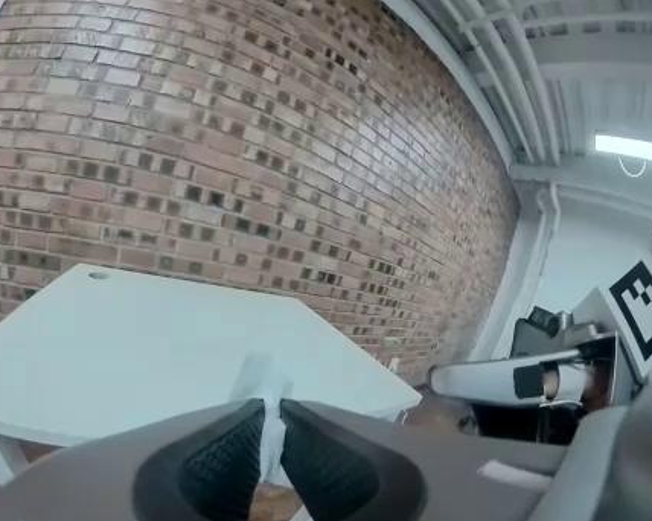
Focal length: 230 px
- sensor-to-brick wall at (165, 128) distance (m): 0.54
- the surface at (255, 338) z-depth (m): 0.47
- closer to camera (the surface at (465, 212) vs the surface at (166, 209)): surface at (166, 209)
- depth of the surface at (300, 84) (m): 0.76
- closer: the surface at (273, 210) or the surface at (221, 195): surface at (221, 195)
- range the surface at (255, 338) to the surface at (300, 84) (m): 0.89
- viewer distance to the surface at (249, 303) (m): 0.66
